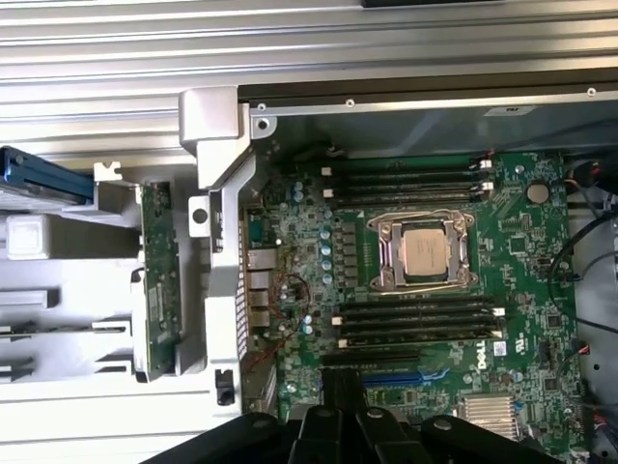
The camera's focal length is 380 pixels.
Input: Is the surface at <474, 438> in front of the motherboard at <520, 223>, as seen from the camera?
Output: yep
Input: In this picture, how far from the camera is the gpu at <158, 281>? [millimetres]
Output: 315 millimetres
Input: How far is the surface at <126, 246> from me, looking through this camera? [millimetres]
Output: 359 millimetres
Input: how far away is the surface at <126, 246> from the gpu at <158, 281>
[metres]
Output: 0.071 metres
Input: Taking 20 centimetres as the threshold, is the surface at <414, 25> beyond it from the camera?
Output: yep
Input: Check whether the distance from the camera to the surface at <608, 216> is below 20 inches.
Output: yep
